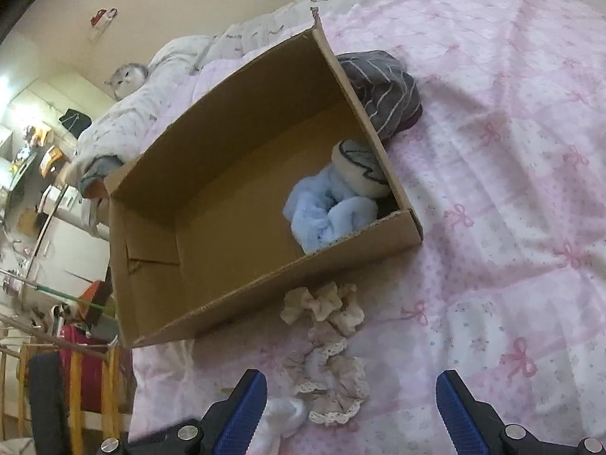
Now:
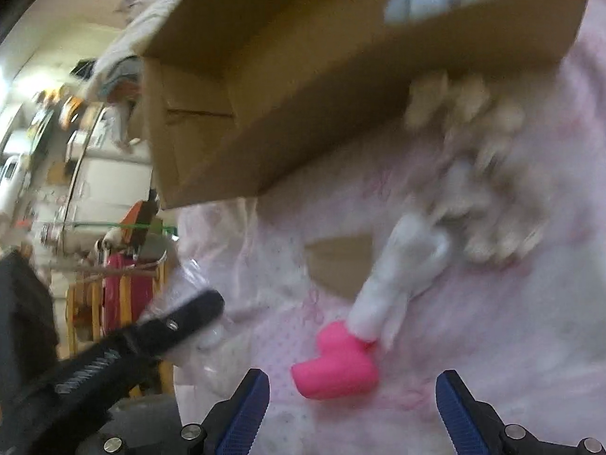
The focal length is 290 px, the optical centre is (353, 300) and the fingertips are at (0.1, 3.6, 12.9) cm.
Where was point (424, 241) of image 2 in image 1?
[284, 409]
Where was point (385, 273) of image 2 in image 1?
[264, 424]
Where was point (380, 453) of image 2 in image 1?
out of view
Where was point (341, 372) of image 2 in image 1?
out of view
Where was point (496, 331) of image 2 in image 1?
out of view
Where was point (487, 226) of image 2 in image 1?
[327, 399]
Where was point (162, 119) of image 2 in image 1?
[124, 268]
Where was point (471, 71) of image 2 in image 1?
[331, 277]
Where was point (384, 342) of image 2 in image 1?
out of view
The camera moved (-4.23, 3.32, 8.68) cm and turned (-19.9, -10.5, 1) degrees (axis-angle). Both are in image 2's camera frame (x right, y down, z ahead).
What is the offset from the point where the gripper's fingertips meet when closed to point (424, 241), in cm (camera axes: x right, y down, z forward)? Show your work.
In image 1: (284, 409)
Lens distortion: too large to triangulate
Estimated depth ≈ 12.3 cm
Right of the camera = (x - centre x) × depth / focal length = (424 - 353) × 12.3 / 290 = 3.0 cm
Down from the camera = (y - centre y) × depth / focal length = (241 - 300) × 12.3 / 290 = -2.5 cm
From the fingertips = (right, down, depth) - fingertips = (3.0, -2.5, 12.3) - (0.1, 3.6, 12.9) = (2.9, -6.1, -0.6) cm
Is that point where the fingertips would close? no
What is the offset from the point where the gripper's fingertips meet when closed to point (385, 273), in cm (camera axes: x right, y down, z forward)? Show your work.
In image 1: (264, 424)
Lens distortion: too large to triangulate
Estimated depth ≈ 13.9 cm
Right of the camera = (x - centre x) × depth / focal length = (385 - 353) × 13.9 / 290 = 1.5 cm
Down from the camera = (y - centre y) × depth / focal length = (273 - 300) × 13.9 / 290 = -1.3 cm
From the fingertips = (right, down, depth) - fingertips = (1.5, -1.3, 13.9) - (0.1, 3.6, 12.9) = (1.4, -4.9, 1.0) cm
Is that point where the fingertips would close? no
